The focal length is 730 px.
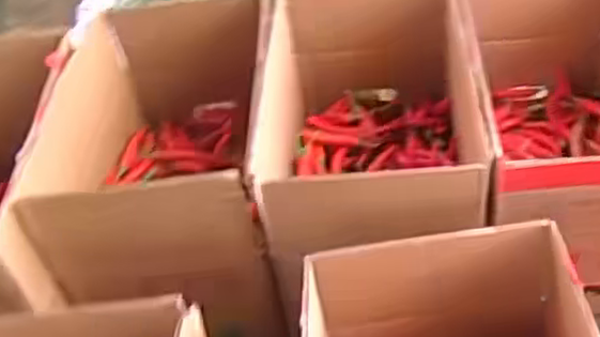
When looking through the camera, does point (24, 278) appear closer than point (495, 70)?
Yes

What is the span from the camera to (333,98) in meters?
1.478

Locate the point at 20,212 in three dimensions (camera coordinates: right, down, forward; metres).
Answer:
(-0.361, 0.056, 0.987)

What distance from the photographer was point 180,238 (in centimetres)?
103.4

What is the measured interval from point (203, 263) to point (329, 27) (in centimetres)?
50.8

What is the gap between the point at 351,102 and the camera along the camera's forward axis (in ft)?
4.729

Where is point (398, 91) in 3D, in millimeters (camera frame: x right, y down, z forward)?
(205, -159, 1472)

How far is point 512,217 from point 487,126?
12.6 centimetres

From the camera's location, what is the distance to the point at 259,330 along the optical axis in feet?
4.132

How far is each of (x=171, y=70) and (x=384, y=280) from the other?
2.200 ft

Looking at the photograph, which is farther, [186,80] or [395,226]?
[186,80]

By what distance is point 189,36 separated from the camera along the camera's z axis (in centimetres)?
134.8

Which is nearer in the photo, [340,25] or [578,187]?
[578,187]

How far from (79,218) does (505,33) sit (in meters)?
0.842

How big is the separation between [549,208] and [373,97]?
58.9 cm

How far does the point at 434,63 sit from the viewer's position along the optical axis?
56.11 inches

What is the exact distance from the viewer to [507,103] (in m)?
1.417

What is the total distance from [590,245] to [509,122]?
428 mm

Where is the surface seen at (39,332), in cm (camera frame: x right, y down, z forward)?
(-32.8, 20.7, 96.5)

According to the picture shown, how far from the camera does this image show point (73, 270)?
1.002 metres

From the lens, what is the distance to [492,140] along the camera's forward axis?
93.7 centimetres
